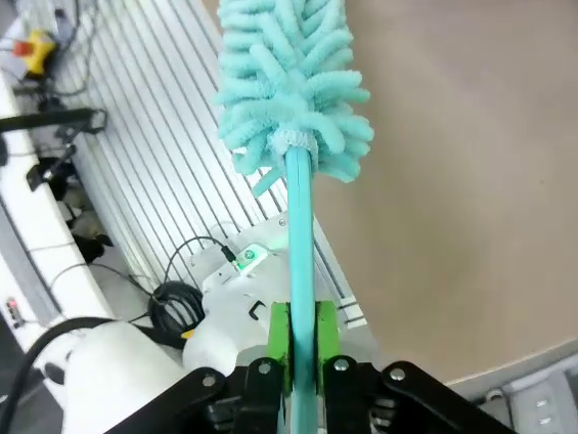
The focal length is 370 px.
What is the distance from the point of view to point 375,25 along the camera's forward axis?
1.155 feet

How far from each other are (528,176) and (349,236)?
0.725ft

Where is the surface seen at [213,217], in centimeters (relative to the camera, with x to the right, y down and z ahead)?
(-13.4, 0.1, 64.4)

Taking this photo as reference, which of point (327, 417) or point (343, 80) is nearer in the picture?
point (327, 417)

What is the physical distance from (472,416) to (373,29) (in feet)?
1.234

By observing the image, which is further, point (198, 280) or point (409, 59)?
point (198, 280)

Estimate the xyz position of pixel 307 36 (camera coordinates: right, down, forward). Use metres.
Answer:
(0.008, -0.079, 0.149)

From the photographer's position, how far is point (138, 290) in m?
0.767

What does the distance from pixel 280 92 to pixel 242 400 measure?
4.28 inches

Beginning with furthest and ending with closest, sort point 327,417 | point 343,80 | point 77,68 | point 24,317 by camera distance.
point 24,317 → point 77,68 → point 343,80 → point 327,417

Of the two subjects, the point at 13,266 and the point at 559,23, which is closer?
the point at 559,23

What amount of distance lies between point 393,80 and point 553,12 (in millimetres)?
209

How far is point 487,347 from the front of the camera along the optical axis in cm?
41.3

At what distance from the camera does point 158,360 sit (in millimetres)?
337

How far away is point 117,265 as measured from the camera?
0.769m

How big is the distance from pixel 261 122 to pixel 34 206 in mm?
765

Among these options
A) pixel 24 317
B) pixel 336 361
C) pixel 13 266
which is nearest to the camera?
pixel 336 361

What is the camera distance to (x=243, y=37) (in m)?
0.147

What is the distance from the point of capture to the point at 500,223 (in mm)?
369

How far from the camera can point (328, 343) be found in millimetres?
116

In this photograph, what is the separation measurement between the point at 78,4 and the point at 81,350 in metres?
0.673

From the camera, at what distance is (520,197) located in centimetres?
35.4

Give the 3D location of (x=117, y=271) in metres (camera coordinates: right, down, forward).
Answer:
(-0.385, 0.123, 0.762)
